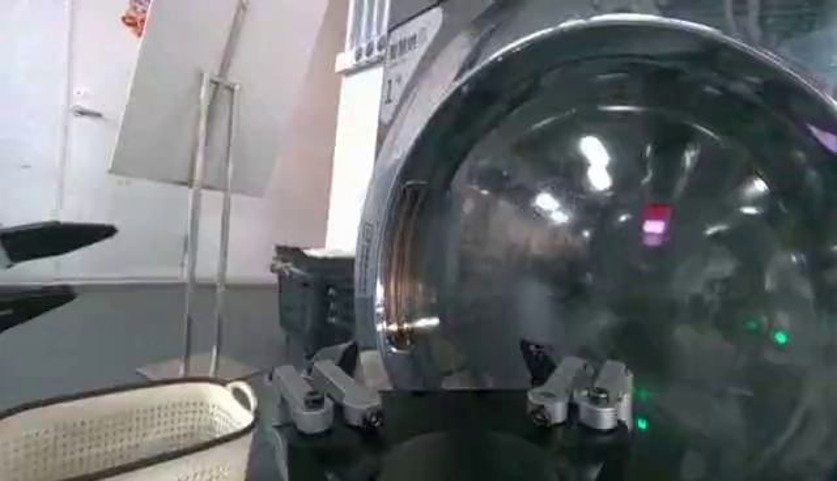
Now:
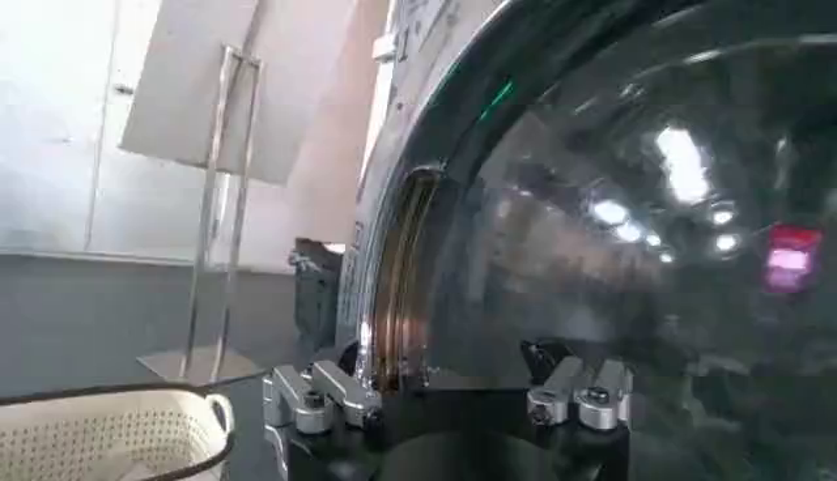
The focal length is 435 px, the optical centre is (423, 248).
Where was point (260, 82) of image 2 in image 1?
[236, 103]
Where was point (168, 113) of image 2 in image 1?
[152, 137]
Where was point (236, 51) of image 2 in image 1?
[212, 76]
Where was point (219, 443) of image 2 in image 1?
[244, 421]
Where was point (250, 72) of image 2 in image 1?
[226, 95]
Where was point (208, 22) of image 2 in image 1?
[185, 52]
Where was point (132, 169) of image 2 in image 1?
[100, 190]
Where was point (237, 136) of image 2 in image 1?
[217, 154]
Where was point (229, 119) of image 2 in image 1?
[209, 140]
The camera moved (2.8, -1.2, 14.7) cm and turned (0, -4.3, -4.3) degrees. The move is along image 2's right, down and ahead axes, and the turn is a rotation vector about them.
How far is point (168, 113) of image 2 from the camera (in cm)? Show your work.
Same point in image 1: (152, 137)
Lens distortion: small
With the camera's turn undone = (152, 137) rotated by (0, 4.3, 4.3) degrees = (204, 124)
Parallax in x = 204 - 168 = 36 px
Pixels from centre = 204 - 423 = -219 px
Depth = (focal length · move right - pixels from centre · move ahead) / parallax = (435 · 2.8 - (-219) · 14.7) / 36 = (1218 - (-3219.3)) / 36 = 4437.3 / 36 = 123.3 cm
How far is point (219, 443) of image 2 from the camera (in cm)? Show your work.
Same point in image 1: (244, 421)
Lens distortion: small
With the camera's turn undone = (244, 421) rotated by (0, 4.3, 4.3) degrees = (269, 404)
Parallax in x = 269 - 219 = 50 px
Pixels from centre = 269 - 423 = -154 px
Depth = (focal length · move right - pixels from centre · move ahead) / parallax = (435 · 2.8 - (-154) · 14.7) / 50 = (1218 - (-2263.8)) / 50 = 3481.8 / 50 = 69.6 cm
